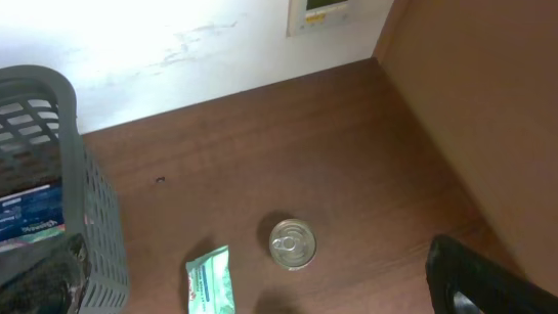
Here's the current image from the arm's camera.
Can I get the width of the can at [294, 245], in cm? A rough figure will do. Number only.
7
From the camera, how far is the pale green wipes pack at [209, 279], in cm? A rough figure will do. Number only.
49
